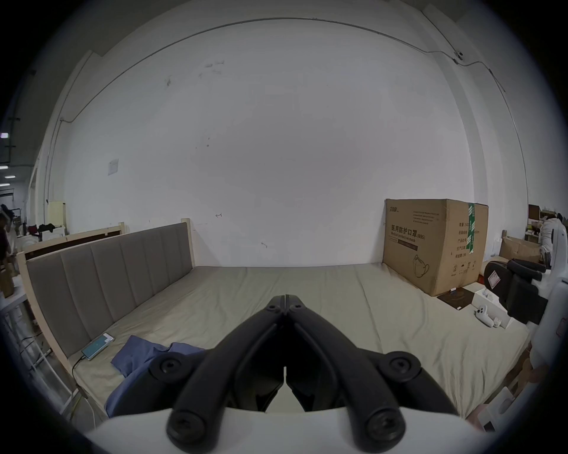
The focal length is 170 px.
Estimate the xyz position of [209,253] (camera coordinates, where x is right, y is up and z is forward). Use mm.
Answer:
(-574, -198, 1205)

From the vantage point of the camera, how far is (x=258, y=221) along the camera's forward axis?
1.170 metres

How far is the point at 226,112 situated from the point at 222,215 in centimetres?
80.9

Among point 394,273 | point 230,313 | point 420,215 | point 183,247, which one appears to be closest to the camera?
point 230,313

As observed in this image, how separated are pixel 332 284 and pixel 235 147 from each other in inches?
43.98

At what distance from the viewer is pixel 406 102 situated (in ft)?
3.165

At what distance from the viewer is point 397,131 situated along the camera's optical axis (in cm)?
103.4

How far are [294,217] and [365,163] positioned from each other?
2.208 feet

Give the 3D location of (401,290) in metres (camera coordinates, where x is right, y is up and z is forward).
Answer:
(0.625, -0.333, 0.713)

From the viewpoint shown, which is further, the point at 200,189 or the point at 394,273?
the point at 200,189

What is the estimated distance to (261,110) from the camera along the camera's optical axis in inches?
41.47

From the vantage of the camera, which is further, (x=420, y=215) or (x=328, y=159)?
(x=328, y=159)

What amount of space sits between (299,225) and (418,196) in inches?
41.49

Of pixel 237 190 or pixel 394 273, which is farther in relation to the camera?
pixel 237 190

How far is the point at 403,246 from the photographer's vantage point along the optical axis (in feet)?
2.959

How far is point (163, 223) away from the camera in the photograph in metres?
1.180

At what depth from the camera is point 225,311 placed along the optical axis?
63.4cm

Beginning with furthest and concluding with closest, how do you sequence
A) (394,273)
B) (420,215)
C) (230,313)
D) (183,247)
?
(183,247) → (394,273) → (420,215) → (230,313)

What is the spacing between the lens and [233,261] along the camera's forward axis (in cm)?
121.0

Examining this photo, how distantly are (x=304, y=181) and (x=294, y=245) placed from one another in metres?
0.458

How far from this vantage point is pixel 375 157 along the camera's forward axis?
1084 mm

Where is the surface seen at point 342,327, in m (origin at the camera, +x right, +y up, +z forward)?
(0.211, -0.364, 0.522)

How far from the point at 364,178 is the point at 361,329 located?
1.006m
